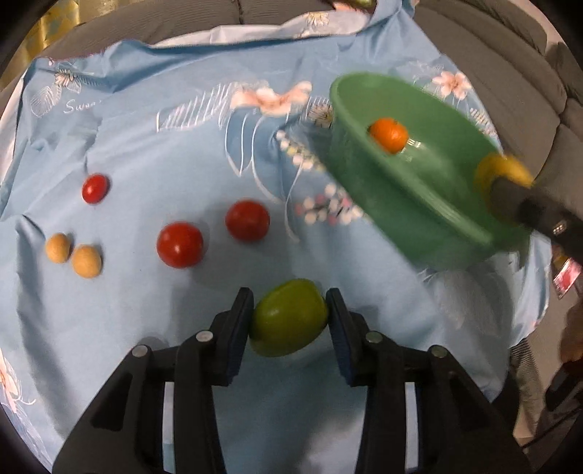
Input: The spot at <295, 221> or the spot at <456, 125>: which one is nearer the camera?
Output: The spot at <295, 221>, by the look of it.
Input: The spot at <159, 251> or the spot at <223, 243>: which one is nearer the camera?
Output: The spot at <159, 251>, by the look of it.
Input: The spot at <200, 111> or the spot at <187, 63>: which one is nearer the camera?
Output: The spot at <200, 111>, by the look of it.
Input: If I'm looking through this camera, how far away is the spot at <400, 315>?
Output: 11.4 cm or so.
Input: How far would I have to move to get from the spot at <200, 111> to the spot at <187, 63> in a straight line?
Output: Approximately 27.3 cm.
